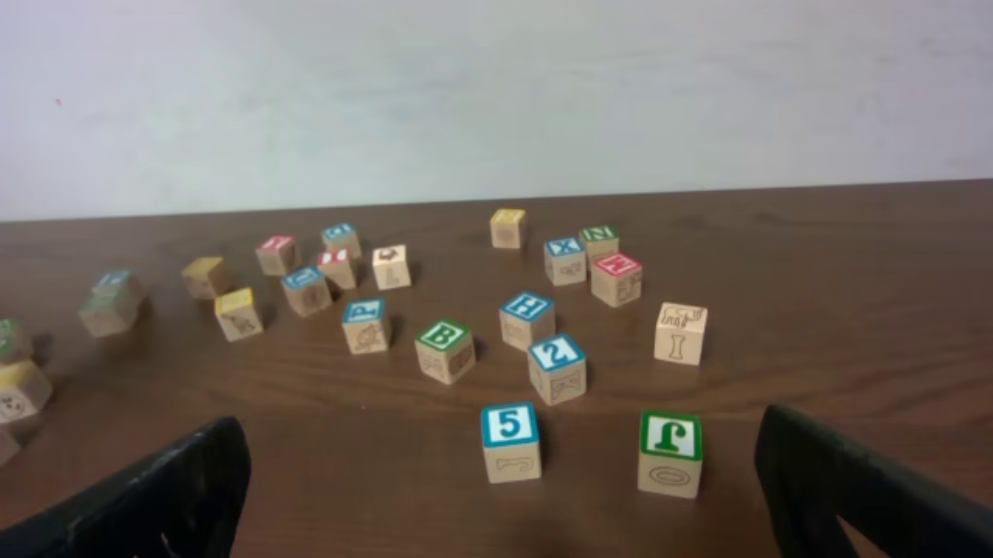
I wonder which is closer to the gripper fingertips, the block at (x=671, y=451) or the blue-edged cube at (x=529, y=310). block
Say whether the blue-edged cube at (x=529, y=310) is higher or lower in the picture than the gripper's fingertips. higher
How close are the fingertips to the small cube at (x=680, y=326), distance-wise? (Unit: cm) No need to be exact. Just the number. 27
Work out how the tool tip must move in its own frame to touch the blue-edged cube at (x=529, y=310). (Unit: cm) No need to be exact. right by 3; down by 10; forward by 25
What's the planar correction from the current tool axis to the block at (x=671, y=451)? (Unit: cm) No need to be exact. right by 9; down by 11
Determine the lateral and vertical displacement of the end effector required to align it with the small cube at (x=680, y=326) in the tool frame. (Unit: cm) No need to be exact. right by 12; down by 10
